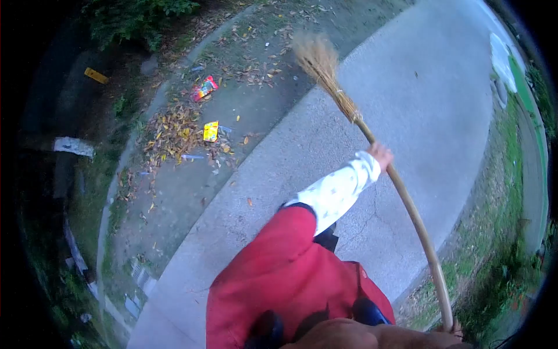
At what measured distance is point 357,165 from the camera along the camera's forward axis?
0.423 meters

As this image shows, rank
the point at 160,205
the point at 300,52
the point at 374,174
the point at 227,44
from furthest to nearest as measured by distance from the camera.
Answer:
the point at 160,205, the point at 227,44, the point at 300,52, the point at 374,174

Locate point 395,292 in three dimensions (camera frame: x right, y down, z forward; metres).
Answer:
(1.053, 1.130, 1.271)

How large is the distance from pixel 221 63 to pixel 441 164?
230.1cm

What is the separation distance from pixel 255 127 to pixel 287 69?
0.575 metres

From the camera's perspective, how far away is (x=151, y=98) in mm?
1267

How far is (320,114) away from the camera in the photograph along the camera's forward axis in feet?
4.264

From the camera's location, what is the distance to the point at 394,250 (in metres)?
1.285

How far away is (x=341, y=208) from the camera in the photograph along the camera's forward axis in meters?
0.392

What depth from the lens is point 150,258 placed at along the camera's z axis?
4.798ft

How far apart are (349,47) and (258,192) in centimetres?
157.5

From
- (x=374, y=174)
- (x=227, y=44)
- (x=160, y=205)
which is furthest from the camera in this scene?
(x=160, y=205)

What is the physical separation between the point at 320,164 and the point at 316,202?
3.185 ft

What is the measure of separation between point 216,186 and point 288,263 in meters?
1.289

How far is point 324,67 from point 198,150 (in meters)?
1.133

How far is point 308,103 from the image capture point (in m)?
1.311

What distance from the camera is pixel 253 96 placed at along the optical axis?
1327mm

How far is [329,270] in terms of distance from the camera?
254mm

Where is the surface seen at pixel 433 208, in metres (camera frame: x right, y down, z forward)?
(1.401, 0.297, 1.291)

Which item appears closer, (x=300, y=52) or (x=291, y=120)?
(x=300, y=52)

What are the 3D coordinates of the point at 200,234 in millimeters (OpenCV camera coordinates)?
(-745, 476, 1333)

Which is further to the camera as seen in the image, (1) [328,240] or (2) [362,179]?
(1) [328,240]

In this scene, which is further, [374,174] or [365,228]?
[365,228]
